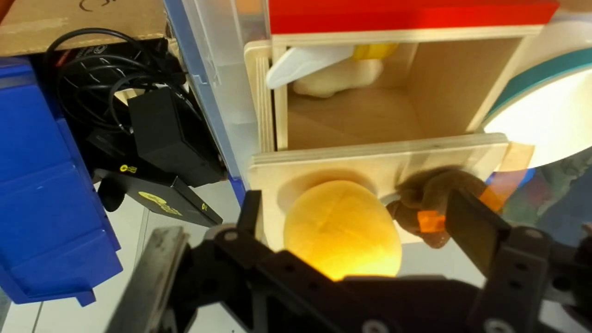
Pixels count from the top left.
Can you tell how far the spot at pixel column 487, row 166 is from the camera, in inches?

8.0 inches

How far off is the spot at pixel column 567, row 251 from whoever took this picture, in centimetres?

11.4 centimetres

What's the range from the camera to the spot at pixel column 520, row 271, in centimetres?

8.9 centimetres

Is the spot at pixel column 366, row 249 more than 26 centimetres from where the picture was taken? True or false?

false

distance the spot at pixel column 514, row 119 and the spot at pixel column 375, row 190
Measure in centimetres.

13.2 centimetres

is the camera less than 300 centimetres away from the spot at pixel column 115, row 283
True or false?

true

